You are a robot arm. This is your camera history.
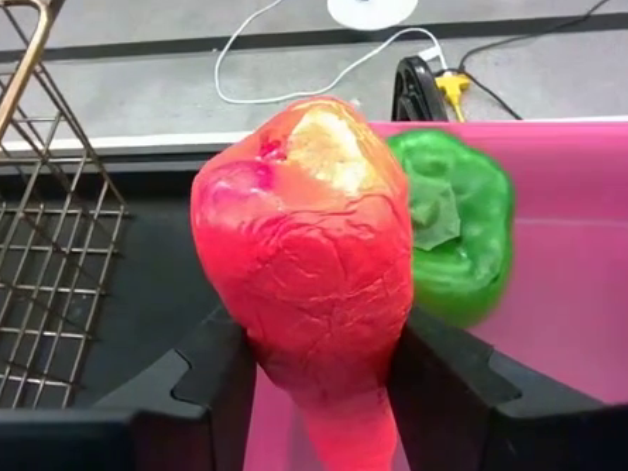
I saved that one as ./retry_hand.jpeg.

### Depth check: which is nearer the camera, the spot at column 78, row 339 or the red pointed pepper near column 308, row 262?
the red pointed pepper near column 308, row 262

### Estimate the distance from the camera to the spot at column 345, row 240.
2.9 inches

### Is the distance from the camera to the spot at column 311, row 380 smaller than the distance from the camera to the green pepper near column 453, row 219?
yes

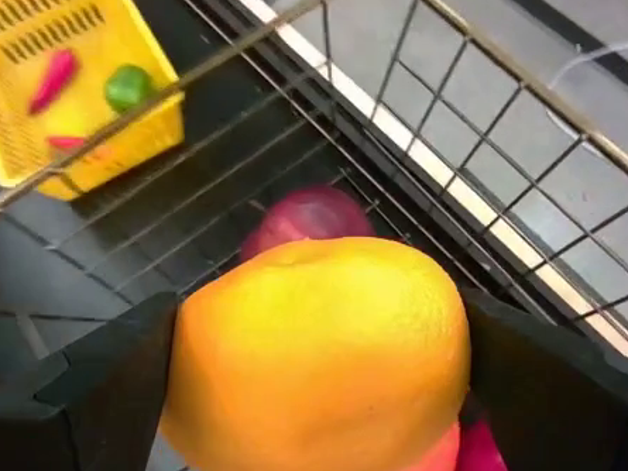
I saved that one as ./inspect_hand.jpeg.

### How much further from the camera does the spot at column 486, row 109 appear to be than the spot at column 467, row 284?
40.9 inches

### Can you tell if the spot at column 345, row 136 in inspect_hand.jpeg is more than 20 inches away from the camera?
no

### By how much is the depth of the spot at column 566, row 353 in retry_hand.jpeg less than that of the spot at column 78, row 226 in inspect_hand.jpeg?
2.7 inches

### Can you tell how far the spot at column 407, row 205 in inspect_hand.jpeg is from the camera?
10.8 inches

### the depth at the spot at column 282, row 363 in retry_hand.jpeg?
3.5 inches

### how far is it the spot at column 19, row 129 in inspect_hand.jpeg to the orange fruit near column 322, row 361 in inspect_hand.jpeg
11.6 inches

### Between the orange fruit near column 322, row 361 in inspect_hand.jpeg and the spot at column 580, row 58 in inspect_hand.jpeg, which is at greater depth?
the spot at column 580, row 58 in inspect_hand.jpeg

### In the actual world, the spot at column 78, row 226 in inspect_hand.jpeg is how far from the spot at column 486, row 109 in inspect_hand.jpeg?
49.0 inches

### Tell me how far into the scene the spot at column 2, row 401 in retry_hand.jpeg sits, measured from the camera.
9.0 inches

